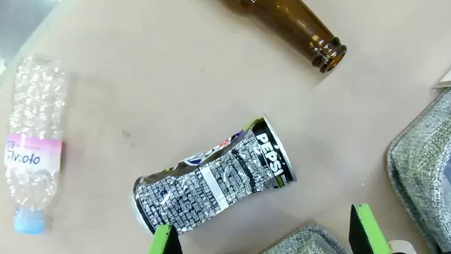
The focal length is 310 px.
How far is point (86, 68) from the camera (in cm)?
28.4
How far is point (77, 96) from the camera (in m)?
0.282
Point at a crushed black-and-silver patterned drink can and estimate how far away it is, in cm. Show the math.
Pixel: (185, 194)
Opposite edges: (198, 154), (225, 208)
Size in the image = √((225 - 198)² + (208 - 154)²) = 60 px
Physical size ≈ 4.2 cm
Distance = focal length · physical size / size in the image = 310 · 4.2 / 60 = 21.7 cm
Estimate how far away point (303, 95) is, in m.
0.236
